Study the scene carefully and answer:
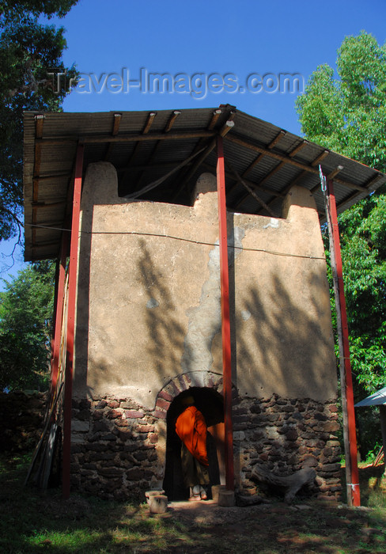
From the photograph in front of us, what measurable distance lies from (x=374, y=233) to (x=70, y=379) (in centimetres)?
1024

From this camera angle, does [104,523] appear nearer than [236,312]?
Yes

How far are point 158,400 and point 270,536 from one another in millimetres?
2719

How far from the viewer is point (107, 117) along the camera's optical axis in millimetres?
8070

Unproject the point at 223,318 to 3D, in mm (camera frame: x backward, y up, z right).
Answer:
(-8461, -710, 521)

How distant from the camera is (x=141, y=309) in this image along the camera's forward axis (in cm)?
838

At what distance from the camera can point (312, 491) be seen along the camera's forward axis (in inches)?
336

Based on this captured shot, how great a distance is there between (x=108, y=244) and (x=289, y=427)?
4.54 meters

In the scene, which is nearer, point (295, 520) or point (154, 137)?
point (295, 520)

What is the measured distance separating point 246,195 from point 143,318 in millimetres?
4714

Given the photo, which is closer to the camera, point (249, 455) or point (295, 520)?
point (295, 520)

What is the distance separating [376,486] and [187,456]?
16.7ft

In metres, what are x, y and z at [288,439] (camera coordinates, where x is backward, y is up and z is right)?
(-8.73, -2.87, 1.68)

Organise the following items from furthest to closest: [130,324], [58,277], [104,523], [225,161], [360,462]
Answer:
[360,462], [58,277], [225,161], [130,324], [104,523]

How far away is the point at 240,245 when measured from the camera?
9484mm

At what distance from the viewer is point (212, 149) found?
378 inches

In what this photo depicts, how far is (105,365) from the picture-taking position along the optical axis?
7.90 metres

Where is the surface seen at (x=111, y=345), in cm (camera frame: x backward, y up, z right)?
(-801, -111, -131)

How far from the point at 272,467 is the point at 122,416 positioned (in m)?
2.78

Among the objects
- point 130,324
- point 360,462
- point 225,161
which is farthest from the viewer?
point 360,462

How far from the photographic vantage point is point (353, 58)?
16.8 meters

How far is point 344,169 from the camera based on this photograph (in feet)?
34.1

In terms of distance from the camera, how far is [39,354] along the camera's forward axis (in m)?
14.6
